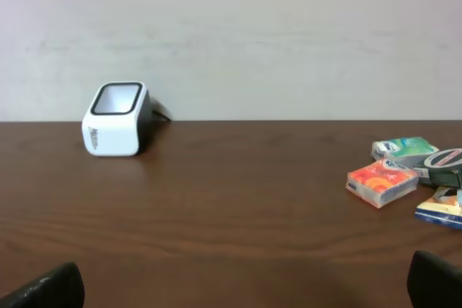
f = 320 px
(1) From the camera's view, which side of the white barcode scanner faces away from the orange Kleenex tissue pack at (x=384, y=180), right or left, so a sideways reach there won't hit the orange Kleenex tissue pack?
Solution: left
(2) Working up from the photo's lower edge, would the white barcode scanner be met sooner than the orange Kleenex tissue pack?
Solution: no
(3) After mirroring the image left-to-right, which would appear higher, the white barcode scanner or the orange Kleenex tissue pack?
Solution: the white barcode scanner
(4) With a horizontal ruler's zero at the left edge of the photo, which has the smaller reading, the white barcode scanner or the orange Kleenex tissue pack?
Solution: the white barcode scanner
